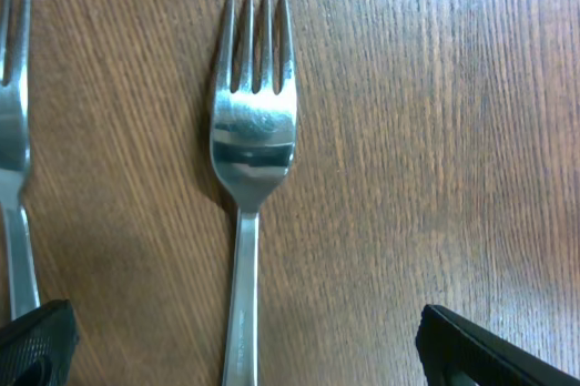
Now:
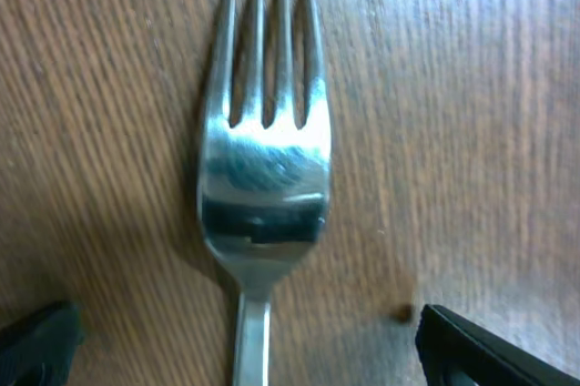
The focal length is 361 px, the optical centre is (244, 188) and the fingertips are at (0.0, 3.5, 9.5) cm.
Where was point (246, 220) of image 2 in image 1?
[241, 153]
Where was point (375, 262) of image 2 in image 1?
[334, 193]
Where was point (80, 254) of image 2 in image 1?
[124, 186]
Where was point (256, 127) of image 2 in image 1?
[249, 92]
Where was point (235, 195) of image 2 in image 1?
[234, 140]
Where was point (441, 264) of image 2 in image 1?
[382, 195]
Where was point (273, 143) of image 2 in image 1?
[259, 104]
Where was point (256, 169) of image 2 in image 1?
[248, 120]
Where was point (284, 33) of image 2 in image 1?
[267, 30]
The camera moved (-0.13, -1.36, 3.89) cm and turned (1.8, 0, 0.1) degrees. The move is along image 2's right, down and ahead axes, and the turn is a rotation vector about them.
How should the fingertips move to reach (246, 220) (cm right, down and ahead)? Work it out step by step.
Match in image 1: (241, 153)
Lens distortion: small
Without the rotation = (241, 153) rotated by (-1.8, 0, -0.1) degrees = (241, 164)
Parallax in y = 164 - 220 = -56 px
Pixels from centre = 164 - 188 = -24 px
Depth = (focal length * move down - pixels from centre * move ahead) / parallax = (361 * (-1.36) - (-24) * 3.89) / (-56) = (-490.96 - (-93.36)) / (-56) = -397.6 / (-56) = 7.1 cm
Right of the camera = (x - centre x) * depth / focal length = (246 - 244) * 7.1 / 361 = 0.0 cm
Down from the camera = (y - centre y) * depth / focal length = (220 - 188) * 7.1 / 361 = 0.6 cm
From the fingertips = (right, down, depth) - fingertips = (0.0, 0.6, 7.1) - (0.0, 3.5, 9.5) = (0.0, -2.9, -2.4) cm
Would closing now pinch that exact spot? no
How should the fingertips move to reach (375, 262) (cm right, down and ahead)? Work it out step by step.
Match in image 1: (334, 193)
Lens distortion: small
Without the rotation = (334, 193) rotated by (-1.8, 0, -0.1) degrees = (334, 204)
Parallax in y = 204 - 262 = -58 px
Pixels from centre = 204 - 188 = 16 px
Depth = (focal length * move down - pixels from centre * move ahead) / parallax = (361 * (-1.36) - 16 * 3.89) / (-58) = (-490.96 - 62.24) / (-58) = -553.2 / (-58) = 9.5 cm
Right of the camera = (x - centre x) * depth / focal length = (375 - 244) * 9.5 / 361 = 3.4 cm
Down from the camera = (y - centre y) * depth / focal length = (262 - 188) * 9.5 / 361 = 1.9 cm
From the fingertips = (right, down, depth) - fingertips = (3.4, 1.9, 9.5) - (0.0, 3.5, 9.5) = (3.4, -1.6, 0.0) cm
Would closing now pinch that exact spot? maybe
